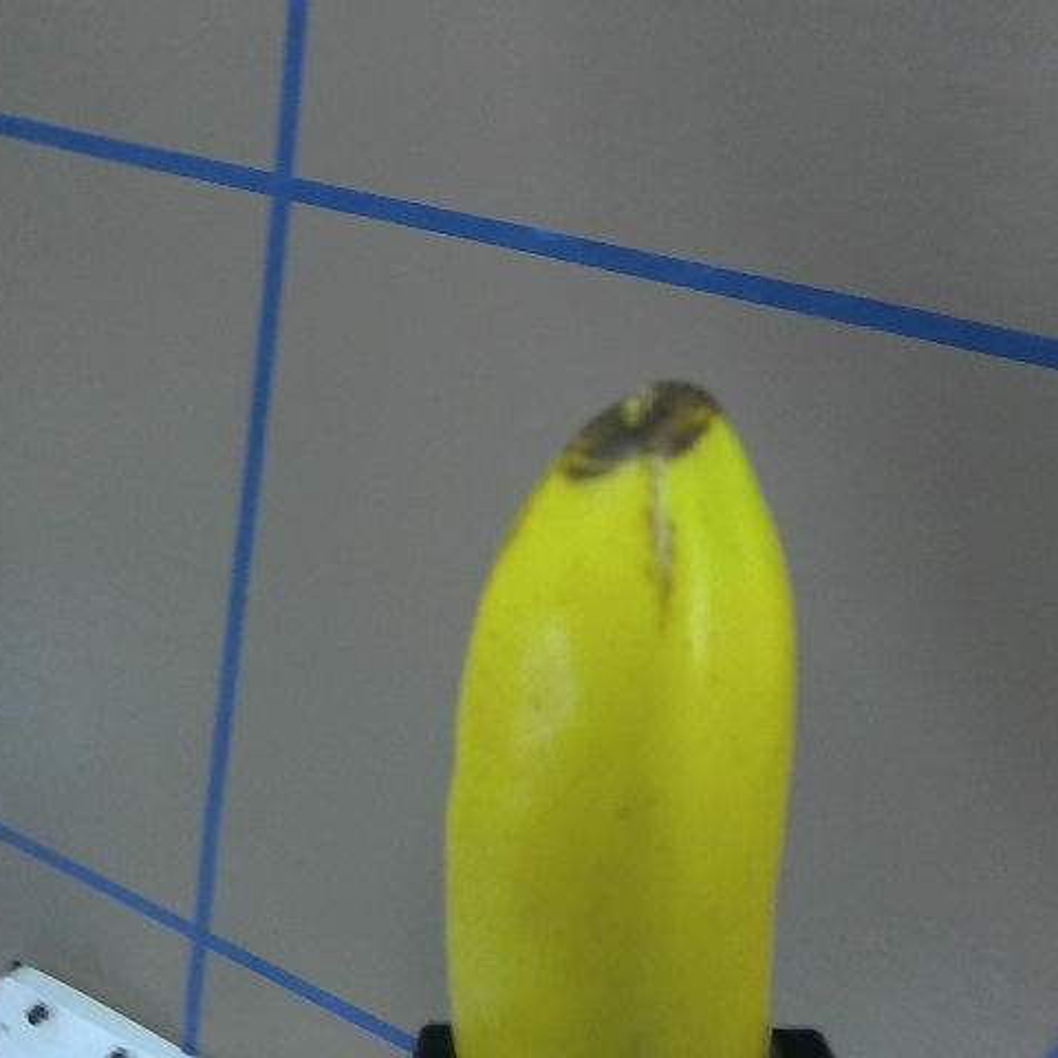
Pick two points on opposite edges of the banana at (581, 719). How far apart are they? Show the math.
True size ≈ 3.9 cm
Edge pixels: (459, 714), (792, 730)
Size in the image = √((792 − 459)² + (730 − 714)²) = 333 px
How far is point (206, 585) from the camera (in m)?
0.507
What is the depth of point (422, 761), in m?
0.481
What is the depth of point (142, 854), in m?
0.562
